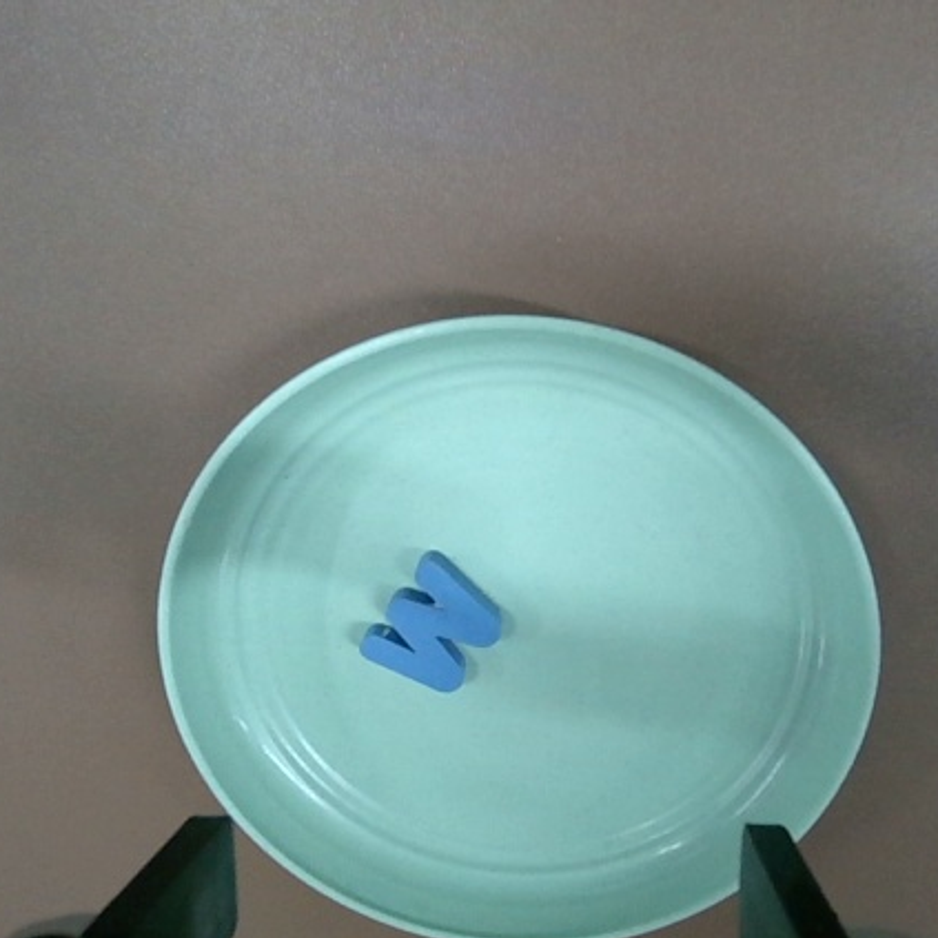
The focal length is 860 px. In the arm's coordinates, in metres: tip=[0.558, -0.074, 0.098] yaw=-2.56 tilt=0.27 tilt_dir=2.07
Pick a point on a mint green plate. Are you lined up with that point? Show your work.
Mint green plate: at (673, 688)
Spot straight below the gripper: (515, 629)
Offset right in the image ≈ 0.048 m
Offset up in the image ≈ -0.021 m
Image right, in the arm's axes = (cos(yaw), sin(yaw)) = (cos(-2.56), sin(-2.56)) = (-0.836, -0.549)
Image up, in the arm's axes = (-sin(yaw), cos(yaw)) = (0.549, -0.836)
Move = offset right · image right + offset up · image up = 0.048 · (-0.836, -0.549) + (-0.021) · (0.549, -0.836) = (-0.052, -0.009) m
Goal = tip + move = (0.558, -0.074) + (-0.052, -0.009) = (0.506, -0.083) m
Length of the move = √((-0.052)² + (-0.009)²) = 0.053 m
Lined up (within 0.02 m)? 0.053 ≥ 0.02, so no
